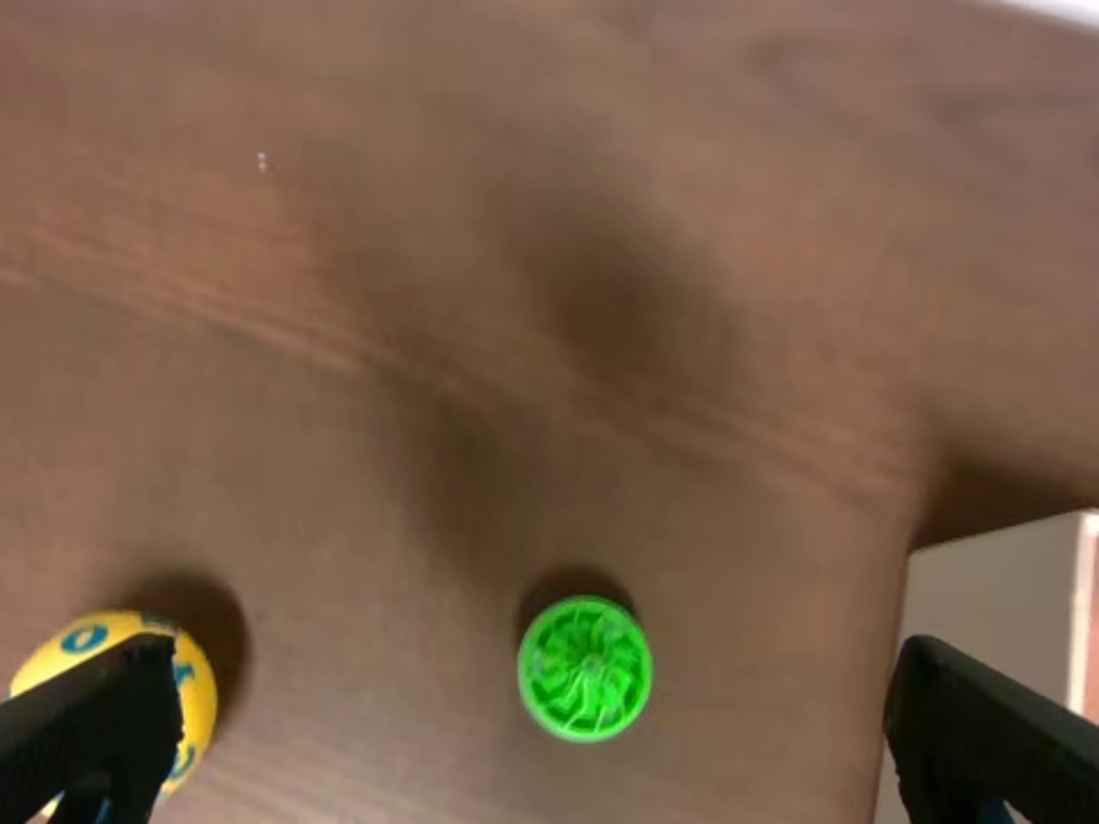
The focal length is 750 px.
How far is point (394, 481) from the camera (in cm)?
32.4
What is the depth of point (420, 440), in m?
0.331
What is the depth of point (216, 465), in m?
0.319
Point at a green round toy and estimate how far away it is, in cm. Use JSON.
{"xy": [587, 671], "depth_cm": 28.1}
